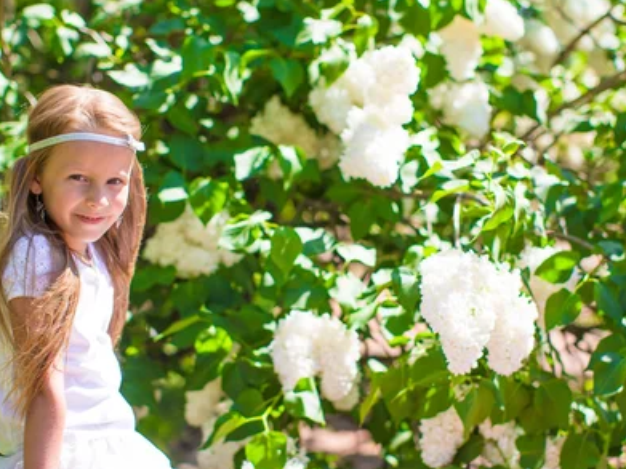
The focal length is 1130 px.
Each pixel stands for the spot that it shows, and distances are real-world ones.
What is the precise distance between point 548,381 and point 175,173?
36.1 inches

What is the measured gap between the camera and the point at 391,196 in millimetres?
2636

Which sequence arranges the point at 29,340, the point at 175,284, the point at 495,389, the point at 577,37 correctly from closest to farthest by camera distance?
1. the point at 29,340
2. the point at 495,389
3. the point at 175,284
4. the point at 577,37

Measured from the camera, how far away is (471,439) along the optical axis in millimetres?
2368

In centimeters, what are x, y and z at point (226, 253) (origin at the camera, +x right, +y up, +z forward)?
(-19, -4, 250)

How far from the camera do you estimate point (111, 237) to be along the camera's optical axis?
2.10 meters

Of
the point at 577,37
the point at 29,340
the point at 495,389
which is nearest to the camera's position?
the point at 29,340

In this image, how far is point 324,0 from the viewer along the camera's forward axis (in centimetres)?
278

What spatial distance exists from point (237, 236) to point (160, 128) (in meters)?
0.71

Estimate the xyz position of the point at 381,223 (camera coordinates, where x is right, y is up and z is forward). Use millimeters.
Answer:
(164, 27, 2689)

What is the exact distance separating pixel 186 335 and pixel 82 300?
1.64 ft

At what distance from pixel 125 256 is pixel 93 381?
11.4 inches

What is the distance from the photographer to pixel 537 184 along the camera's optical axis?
2.51 meters

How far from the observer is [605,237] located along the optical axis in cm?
273

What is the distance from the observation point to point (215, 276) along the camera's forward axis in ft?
8.32

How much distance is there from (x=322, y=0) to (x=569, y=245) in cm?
85

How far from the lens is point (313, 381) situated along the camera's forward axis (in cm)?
230

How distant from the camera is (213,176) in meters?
2.76

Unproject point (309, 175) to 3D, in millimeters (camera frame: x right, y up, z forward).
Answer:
(-7, 136, 2593)

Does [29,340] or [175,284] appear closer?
[29,340]

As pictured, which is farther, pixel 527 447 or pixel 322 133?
pixel 322 133

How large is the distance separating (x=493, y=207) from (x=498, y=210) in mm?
33

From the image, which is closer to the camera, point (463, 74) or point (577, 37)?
point (463, 74)
